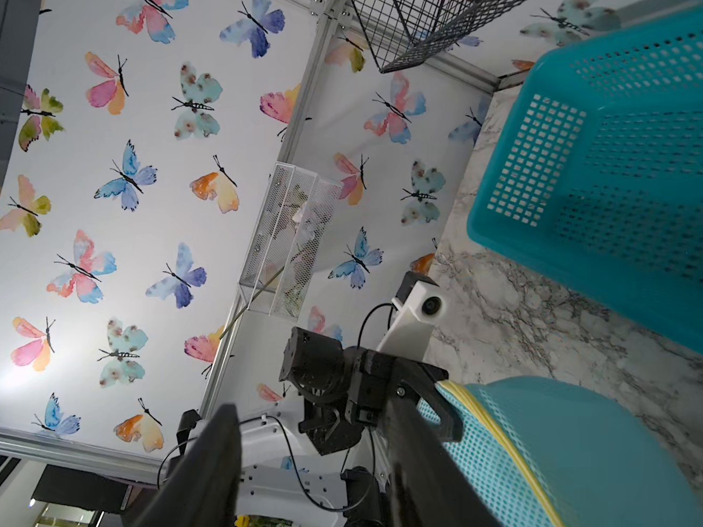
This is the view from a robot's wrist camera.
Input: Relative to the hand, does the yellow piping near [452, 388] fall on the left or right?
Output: The answer is right.
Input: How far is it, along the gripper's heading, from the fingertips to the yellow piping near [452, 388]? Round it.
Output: Around 13 centimetres to go.
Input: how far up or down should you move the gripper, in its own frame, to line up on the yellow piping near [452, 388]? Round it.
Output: It's 14 centimetres down.
